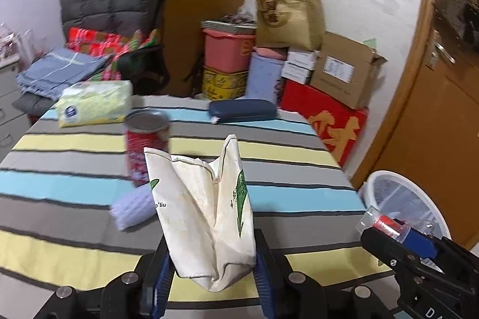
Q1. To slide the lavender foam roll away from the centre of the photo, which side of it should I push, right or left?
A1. right

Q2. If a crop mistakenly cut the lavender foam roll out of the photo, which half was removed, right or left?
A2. left

